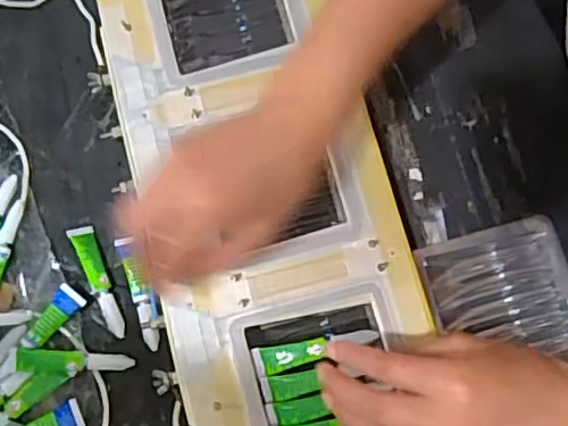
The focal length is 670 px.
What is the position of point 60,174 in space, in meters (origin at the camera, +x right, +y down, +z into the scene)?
(-0.168, -0.029, 0.497)

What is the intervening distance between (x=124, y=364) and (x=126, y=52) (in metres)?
0.220

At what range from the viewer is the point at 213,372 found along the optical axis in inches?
17.01

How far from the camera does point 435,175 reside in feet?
1.868

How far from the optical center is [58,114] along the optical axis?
51.0 cm

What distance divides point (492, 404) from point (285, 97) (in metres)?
0.200

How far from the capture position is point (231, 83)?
47.5 centimetres

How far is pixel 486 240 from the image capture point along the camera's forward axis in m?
0.476

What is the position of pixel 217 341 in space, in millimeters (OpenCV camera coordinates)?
(-44, 83, 434)

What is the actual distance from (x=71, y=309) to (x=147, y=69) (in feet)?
0.578

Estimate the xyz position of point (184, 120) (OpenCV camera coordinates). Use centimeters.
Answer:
(-7.1, -6.5, 46.8)

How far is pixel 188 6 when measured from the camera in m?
0.497

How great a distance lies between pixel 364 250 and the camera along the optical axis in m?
0.453

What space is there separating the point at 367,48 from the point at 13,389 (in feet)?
1.043

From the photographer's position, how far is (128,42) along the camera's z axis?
0.478 metres

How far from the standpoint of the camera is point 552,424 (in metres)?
0.365
